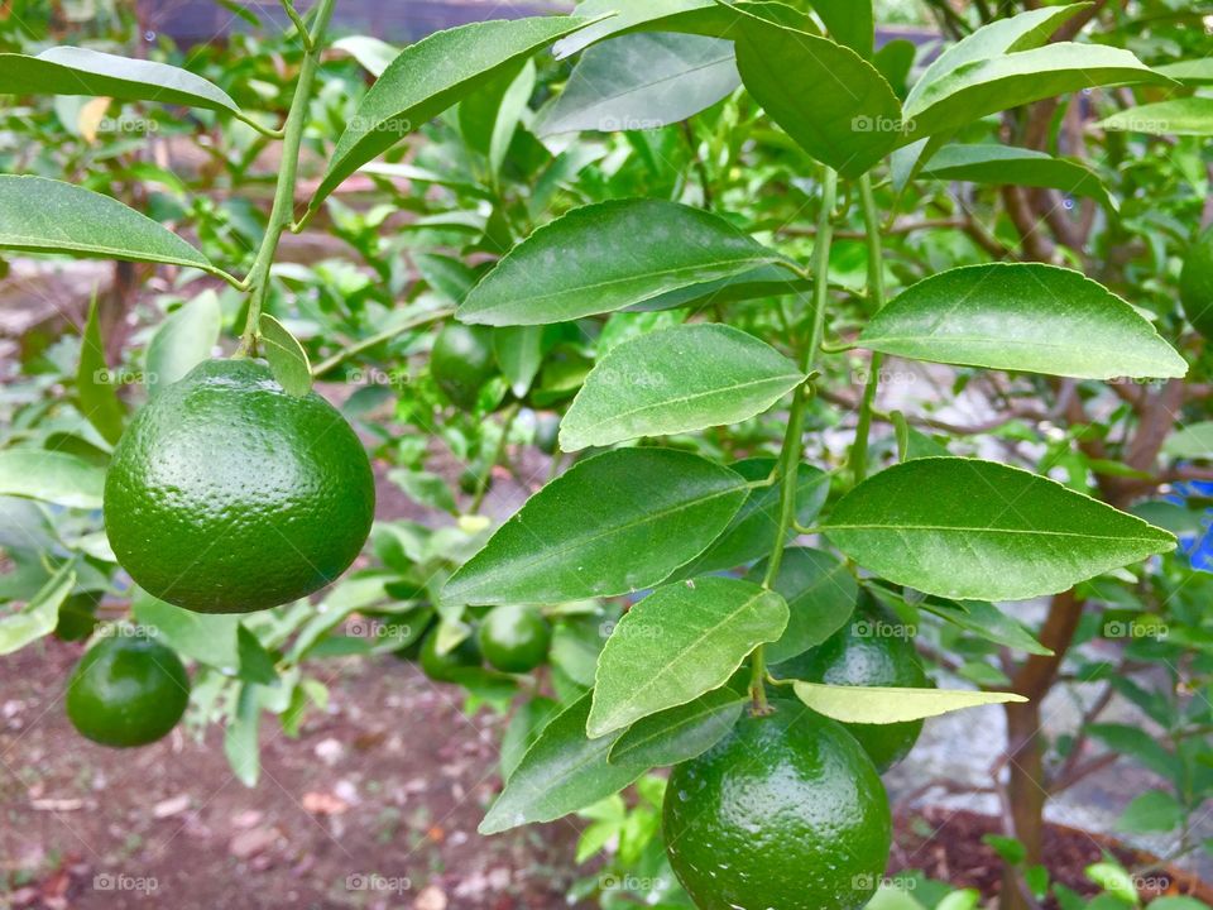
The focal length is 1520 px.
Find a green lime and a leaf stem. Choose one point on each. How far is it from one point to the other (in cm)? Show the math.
Green lime: pixel (236, 492), depth ~ 29.6 cm
Leaf stem: pixel (799, 421), depth ~ 30.3 cm
Difference in the image plane ~ 11.1 cm
Depth difference = 30.3 - 29.6 = 0.7 cm
Total distance = sqrt(difference in the image plane**2 + depth difference**2) = sqrt(11.1**2 + 0.7**2) = 11.1 cm
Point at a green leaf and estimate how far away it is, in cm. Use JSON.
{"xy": [984, 531], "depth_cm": 28.0}
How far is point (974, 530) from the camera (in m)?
0.281
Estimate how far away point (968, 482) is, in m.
0.283
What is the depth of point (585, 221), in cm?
31.9
